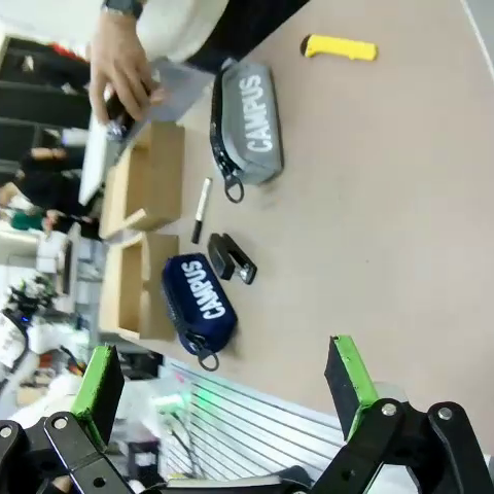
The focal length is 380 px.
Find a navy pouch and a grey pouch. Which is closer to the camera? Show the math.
Navy pouch: at (202, 313), depth ≈ 62.6 cm
Grey pouch: at (245, 139), depth ≈ 53.4 cm
Depths: 53.4 < 62.6
Answer: grey pouch
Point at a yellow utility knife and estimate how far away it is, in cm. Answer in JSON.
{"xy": [357, 50], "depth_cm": 39.4}
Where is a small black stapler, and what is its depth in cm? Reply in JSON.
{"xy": [226, 254], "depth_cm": 59.5}
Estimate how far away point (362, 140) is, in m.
0.398
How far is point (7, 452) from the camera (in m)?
0.089
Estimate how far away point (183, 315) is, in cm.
61.4
